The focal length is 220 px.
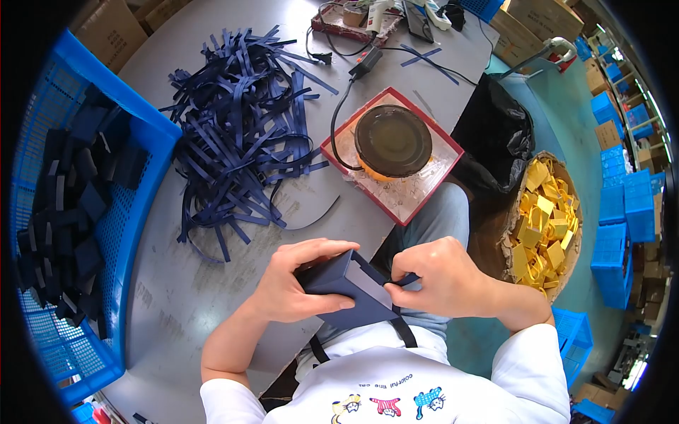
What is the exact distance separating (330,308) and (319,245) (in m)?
0.061

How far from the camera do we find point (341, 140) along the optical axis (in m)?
0.370

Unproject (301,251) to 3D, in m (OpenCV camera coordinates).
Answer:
(-0.044, 0.032, 0.201)

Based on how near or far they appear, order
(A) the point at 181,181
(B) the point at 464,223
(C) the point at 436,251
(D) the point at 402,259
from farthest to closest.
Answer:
(B) the point at 464,223 > (A) the point at 181,181 > (D) the point at 402,259 > (C) the point at 436,251

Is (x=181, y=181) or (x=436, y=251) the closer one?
(x=436, y=251)

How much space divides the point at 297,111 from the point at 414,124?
211 mm

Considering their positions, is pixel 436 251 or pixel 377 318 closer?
pixel 436 251

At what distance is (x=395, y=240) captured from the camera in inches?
22.62

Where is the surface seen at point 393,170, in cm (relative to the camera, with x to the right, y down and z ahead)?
(6.2, -6.3, 29.4)

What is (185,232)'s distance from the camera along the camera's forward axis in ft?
1.063

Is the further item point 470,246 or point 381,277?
point 470,246

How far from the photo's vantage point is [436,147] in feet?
1.258

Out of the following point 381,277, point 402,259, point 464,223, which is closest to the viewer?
point 402,259

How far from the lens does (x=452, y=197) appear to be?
1.456ft

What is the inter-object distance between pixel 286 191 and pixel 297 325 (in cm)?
22.9

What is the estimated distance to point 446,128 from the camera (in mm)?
392

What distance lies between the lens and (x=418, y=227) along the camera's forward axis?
1.591 feet

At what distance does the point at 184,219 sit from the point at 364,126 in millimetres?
357

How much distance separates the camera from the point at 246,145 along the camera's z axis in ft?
1.162

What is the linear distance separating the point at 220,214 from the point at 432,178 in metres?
0.376

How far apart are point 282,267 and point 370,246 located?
0.624 feet

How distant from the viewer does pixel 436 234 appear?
444 mm

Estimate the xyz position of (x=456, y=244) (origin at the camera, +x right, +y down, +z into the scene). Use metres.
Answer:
(0.111, 0.029, 0.205)
